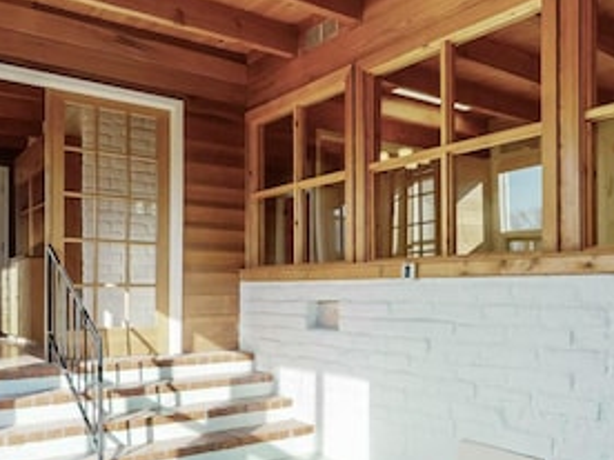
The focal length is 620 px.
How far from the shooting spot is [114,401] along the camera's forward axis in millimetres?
3901

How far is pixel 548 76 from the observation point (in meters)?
3.24

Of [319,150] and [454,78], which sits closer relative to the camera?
[454,78]

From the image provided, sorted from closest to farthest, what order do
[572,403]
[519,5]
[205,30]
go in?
[572,403] → [519,5] → [205,30]

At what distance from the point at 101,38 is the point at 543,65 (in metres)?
3.11

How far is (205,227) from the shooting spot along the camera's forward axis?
5161mm

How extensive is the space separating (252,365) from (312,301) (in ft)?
2.74

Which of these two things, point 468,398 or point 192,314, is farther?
point 192,314

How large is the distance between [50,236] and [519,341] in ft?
10.9

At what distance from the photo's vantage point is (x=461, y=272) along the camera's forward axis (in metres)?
3.50

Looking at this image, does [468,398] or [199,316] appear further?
[199,316]

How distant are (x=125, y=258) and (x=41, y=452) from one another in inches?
73.4

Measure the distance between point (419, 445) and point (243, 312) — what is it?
2.11 m

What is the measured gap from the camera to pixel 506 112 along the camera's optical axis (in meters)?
3.60

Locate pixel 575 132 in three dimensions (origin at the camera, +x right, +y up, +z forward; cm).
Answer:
(127, 45, 309)

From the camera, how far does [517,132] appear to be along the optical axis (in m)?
3.39

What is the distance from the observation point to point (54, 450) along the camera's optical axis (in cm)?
336

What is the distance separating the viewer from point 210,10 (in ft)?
14.9

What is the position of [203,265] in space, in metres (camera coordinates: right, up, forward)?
(-0.87, -0.32, 5.13)

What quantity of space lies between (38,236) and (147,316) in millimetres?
1701

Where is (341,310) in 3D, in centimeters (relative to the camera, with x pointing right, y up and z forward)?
(23, -57, 424)

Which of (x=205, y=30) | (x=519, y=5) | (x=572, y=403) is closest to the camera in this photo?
(x=572, y=403)

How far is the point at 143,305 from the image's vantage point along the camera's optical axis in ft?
16.2
